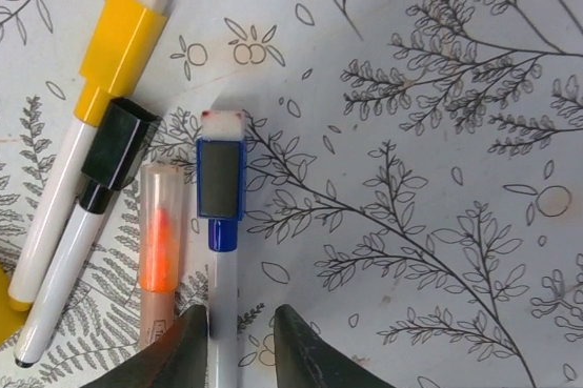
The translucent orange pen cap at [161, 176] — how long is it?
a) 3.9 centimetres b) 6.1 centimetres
a) 3.9 centimetres
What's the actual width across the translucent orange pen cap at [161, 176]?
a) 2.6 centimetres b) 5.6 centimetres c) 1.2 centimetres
c) 1.2 centimetres
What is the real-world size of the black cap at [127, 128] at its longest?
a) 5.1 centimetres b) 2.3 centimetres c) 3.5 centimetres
c) 3.5 centimetres
